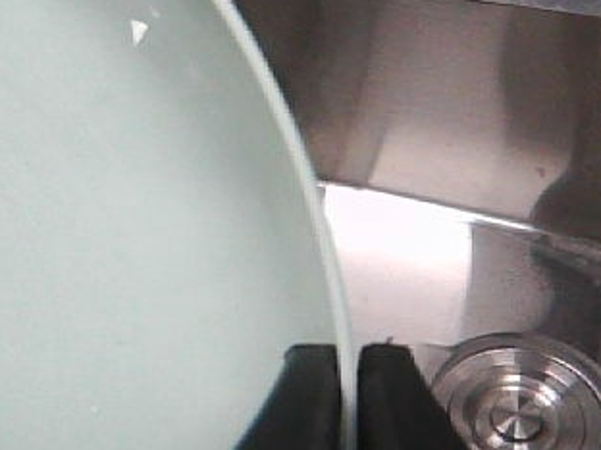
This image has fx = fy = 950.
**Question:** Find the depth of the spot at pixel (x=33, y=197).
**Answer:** 15.1 cm.

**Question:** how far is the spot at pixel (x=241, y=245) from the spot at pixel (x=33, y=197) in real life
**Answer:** 3.5 cm.

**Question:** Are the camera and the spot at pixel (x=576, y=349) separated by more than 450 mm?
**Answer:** Yep.

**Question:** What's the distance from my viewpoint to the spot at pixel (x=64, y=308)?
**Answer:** 15.0 cm.

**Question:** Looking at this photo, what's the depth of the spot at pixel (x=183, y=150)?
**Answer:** 14.3 cm.

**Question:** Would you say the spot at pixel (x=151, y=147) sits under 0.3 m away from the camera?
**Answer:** Yep.

